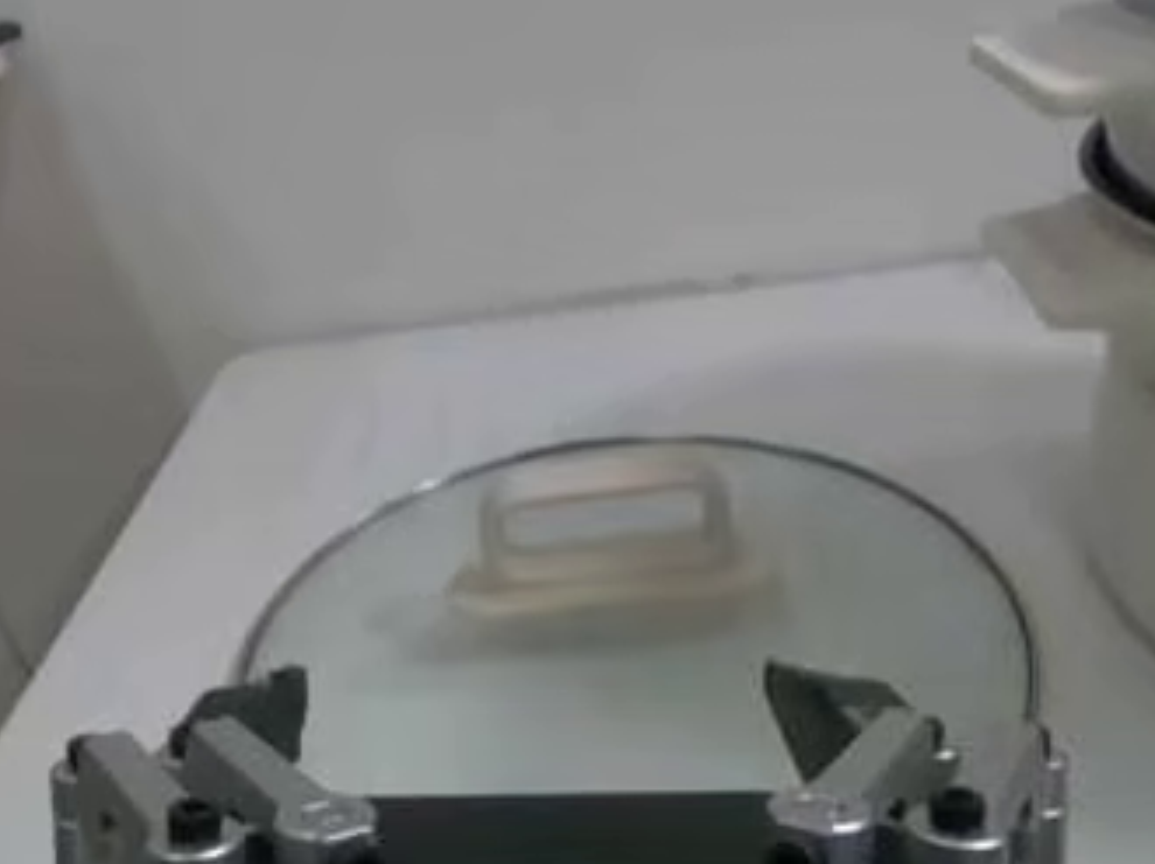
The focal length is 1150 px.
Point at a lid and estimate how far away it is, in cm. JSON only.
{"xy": [533, 631], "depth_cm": 43.3}
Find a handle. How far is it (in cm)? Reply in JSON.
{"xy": [1111, 64], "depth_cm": 29.2}
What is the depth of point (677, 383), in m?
0.61
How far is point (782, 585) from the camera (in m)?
0.44
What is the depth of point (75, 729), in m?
0.42
